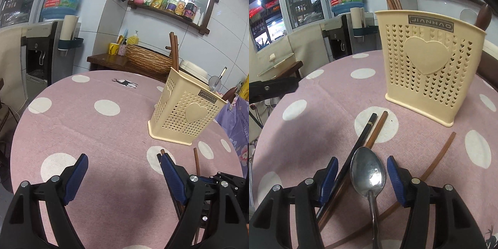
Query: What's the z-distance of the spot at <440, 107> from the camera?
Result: 147 millimetres.
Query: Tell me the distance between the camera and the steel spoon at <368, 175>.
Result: 115 millimetres.
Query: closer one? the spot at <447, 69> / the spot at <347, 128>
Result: The spot at <447, 69>.
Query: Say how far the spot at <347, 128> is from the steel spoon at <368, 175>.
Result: 84 millimetres.
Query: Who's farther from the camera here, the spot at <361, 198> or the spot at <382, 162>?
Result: The spot at <382, 162>.
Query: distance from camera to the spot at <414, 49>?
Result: 112 millimetres.
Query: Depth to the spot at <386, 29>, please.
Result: 111 millimetres.
